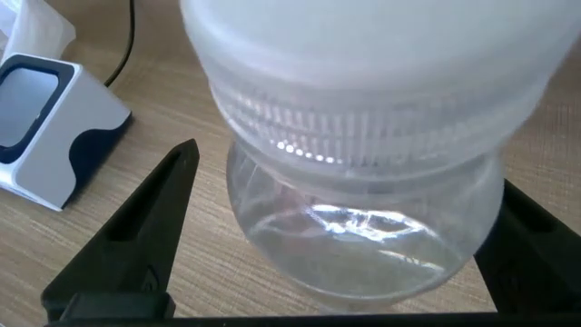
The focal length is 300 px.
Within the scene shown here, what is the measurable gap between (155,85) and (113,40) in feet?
0.349

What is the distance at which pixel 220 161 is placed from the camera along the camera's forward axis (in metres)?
0.265

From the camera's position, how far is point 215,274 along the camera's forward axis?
0.700ft

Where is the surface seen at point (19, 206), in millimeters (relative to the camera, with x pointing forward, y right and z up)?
(265, -243, -40)

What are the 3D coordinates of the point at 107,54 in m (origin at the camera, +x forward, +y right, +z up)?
(0.359, -0.222, 0.132)

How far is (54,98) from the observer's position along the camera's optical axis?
0.771 ft

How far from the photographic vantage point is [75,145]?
0.822 feet

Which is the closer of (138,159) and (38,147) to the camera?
(38,147)

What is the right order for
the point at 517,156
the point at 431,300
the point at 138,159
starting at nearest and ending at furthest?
the point at 431,300
the point at 517,156
the point at 138,159

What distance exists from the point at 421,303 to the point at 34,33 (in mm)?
451

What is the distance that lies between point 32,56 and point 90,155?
3.81 inches

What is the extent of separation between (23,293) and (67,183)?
8.8 centimetres

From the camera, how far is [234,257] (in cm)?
21.8

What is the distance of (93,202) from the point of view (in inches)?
10.17

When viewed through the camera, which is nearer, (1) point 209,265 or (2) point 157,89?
(1) point 209,265

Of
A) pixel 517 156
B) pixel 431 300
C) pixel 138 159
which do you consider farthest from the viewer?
pixel 138 159

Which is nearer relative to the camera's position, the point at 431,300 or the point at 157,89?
the point at 431,300

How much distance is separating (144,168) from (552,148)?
0.337m

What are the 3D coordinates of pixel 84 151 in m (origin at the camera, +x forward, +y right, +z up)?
(0.259, -0.180, 0.010)

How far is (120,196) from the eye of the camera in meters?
0.258

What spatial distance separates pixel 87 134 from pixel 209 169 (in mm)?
110

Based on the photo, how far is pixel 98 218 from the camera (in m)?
0.249

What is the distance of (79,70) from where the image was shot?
240 mm
